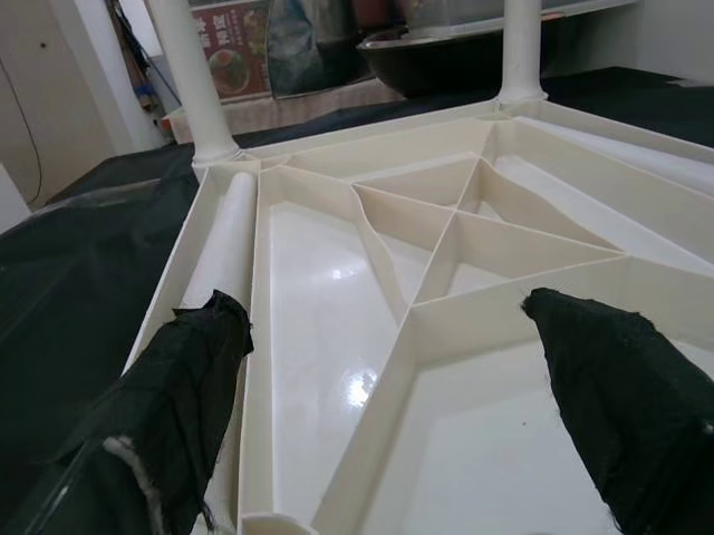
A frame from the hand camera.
**Is the spot at (494, 175) at a shallower depth than the spot at (471, 308)?**
No

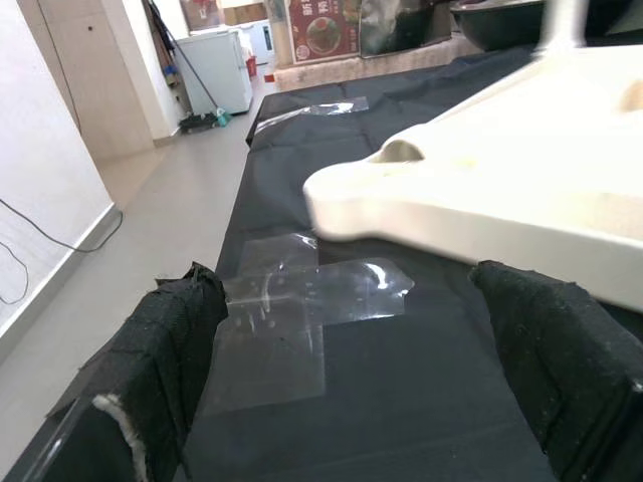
**Is the spot at (249, 238) at a shallower depth than the spot at (327, 277)?**
No

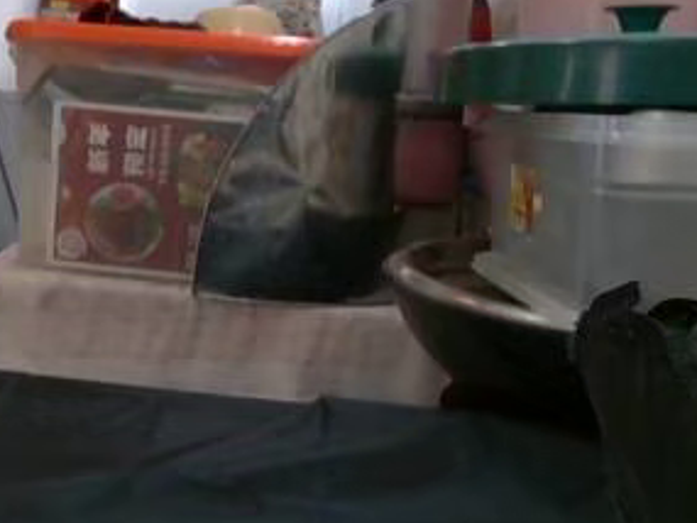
**Is the spot at (424, 59) at a shallower depth than the spot at (113, 416)?**
No

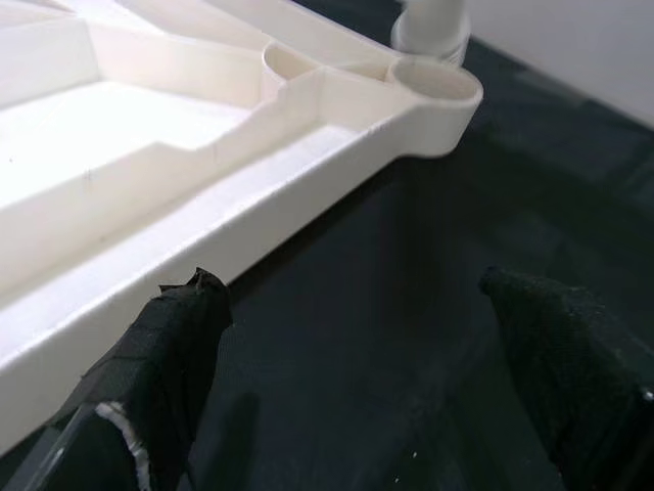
**Is the spot at (106, 61) at a shallower depth than the spot at (311, 345)?**
No

